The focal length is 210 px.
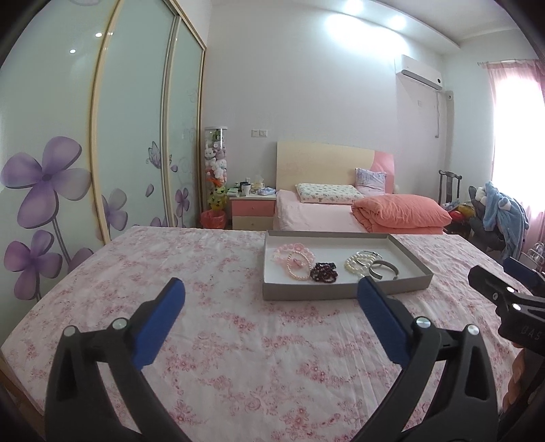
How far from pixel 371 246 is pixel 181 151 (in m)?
1.757

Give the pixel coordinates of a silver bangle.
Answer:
[385,270]

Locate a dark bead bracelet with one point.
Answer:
(324, 271)

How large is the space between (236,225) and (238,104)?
1.347 m

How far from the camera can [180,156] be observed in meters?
1.691

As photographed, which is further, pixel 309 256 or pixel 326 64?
pixel 326 64

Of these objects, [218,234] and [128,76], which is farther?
[128,76]

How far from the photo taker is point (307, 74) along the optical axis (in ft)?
6.329

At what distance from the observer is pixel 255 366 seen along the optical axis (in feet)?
0.638

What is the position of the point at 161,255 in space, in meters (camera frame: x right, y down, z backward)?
(-0.242, 0.075, -0.411)

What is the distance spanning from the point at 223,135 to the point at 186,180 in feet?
2.014

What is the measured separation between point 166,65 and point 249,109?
1.105m

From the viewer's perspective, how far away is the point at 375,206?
1278 millimetres

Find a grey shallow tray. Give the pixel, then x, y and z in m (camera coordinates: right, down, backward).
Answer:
(341, 292), at (0.108, 0.110, -0.299)

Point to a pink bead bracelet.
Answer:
(294, 252)

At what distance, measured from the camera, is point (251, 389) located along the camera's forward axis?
0.164m

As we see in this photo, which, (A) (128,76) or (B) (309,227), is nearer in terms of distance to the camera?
(A) (128,76)

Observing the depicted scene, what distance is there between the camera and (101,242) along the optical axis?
72.4cm

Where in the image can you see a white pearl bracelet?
[358, 264]

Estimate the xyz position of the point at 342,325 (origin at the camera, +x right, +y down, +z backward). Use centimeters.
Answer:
(9.8, 14.4, -25.4)

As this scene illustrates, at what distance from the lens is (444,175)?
6.432 ft

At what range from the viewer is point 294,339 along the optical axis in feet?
0.767
